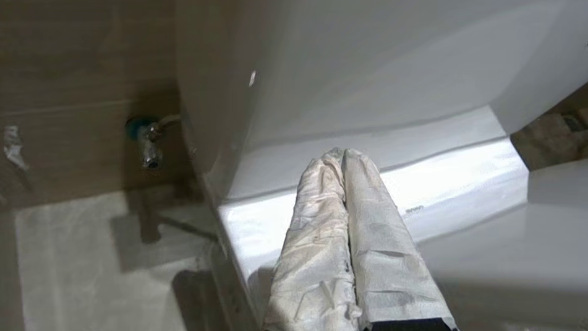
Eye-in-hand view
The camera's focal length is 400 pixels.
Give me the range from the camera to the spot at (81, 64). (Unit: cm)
49.4
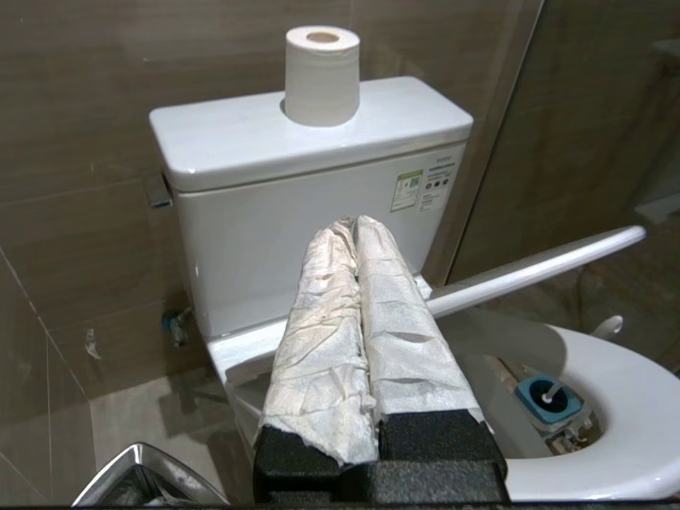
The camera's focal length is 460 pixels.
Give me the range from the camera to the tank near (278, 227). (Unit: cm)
60.4
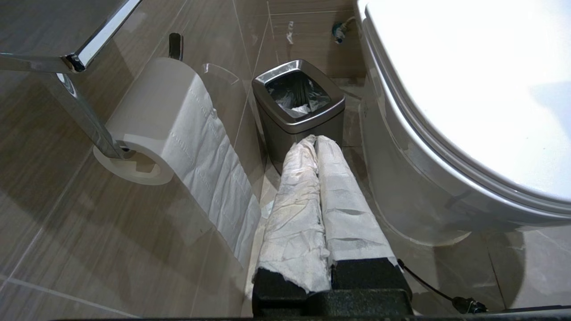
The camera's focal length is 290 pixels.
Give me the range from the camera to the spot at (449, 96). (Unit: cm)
42.6
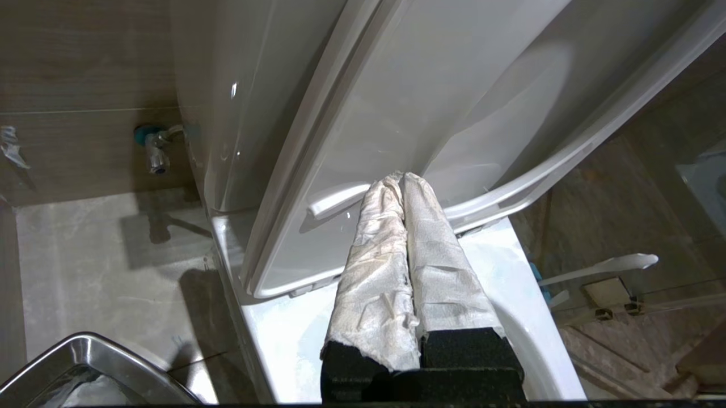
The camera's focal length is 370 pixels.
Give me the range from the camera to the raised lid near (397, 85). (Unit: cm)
16.8
